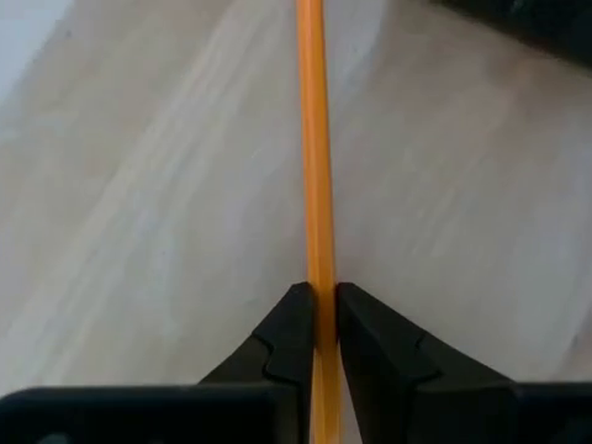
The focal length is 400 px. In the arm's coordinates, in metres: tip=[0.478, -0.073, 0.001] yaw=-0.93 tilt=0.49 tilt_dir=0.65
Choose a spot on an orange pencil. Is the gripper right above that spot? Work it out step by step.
Orange pencil: pixel (315, 148)
Spot straight below the gripper: (319, 295)
Gap right in the image ≈ -0.002 m
Gap up in the image ≈ 0.037 m
Image right, in the arm's axes = (cos(yaw), sin(yaw)) = (cos(-0.93), sin(-0.93)) = (0.598, -0.802)
Image up, in the arm's axes = (-sin(yaw), cos(yaw)) = (0.802, 0.598)
Move = gap right · image right + gap up · image up = -0.002 · (0.598, -0.802) + 0.037 · (0.802, 0.598) = (0.028, 0.024) m
New position = tip + move = (0.478, -0.073) + (0.028, 0.024) = (0.506, -0.049) m
Distance to move = √(0.028² + 0.024²) = 0.037 m
Lined up (within 0.02 m)? 0.037 ≥ 0.02, so no
